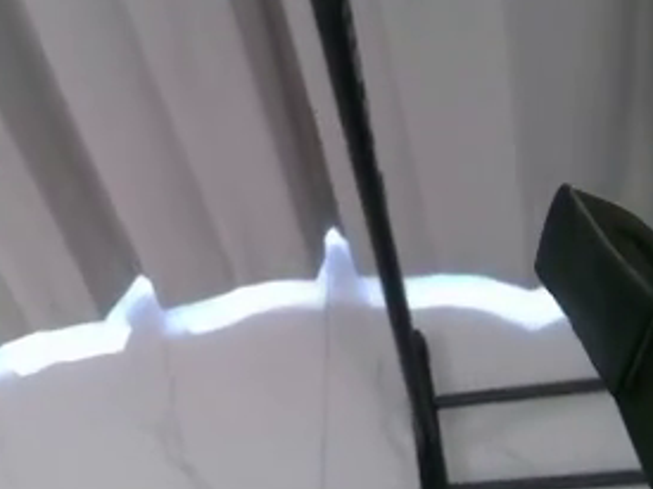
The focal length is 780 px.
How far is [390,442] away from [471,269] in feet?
0.937

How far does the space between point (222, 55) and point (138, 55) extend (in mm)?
113

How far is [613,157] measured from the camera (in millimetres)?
1081

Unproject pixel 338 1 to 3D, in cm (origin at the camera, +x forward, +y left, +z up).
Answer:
(63.3, -0.8, 19.8)

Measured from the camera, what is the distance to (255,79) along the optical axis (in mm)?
1059

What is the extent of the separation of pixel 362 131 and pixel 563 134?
428mm

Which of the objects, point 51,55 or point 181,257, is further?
point 181,257

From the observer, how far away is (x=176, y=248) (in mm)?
1262

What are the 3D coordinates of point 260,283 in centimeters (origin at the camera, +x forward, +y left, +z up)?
(133.2, 11.6, -6.7)

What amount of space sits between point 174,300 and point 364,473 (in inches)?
17.51

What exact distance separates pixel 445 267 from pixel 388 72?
1.126 ft

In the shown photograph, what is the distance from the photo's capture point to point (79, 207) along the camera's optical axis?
47.03 inches

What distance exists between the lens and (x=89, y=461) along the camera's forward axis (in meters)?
1.167

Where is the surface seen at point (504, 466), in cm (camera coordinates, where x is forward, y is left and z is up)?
(108.7, -23.2, -29.6)

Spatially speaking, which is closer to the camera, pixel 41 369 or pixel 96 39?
pixel 96 39

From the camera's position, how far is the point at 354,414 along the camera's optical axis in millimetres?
1171

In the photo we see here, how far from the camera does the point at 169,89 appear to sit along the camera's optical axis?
106.3 centimetres

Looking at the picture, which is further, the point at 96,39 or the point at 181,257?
the point at 181,257

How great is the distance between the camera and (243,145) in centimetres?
114.0

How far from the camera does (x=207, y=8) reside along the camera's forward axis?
3.247 ft

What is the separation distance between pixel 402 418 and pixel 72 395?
21.33 inches
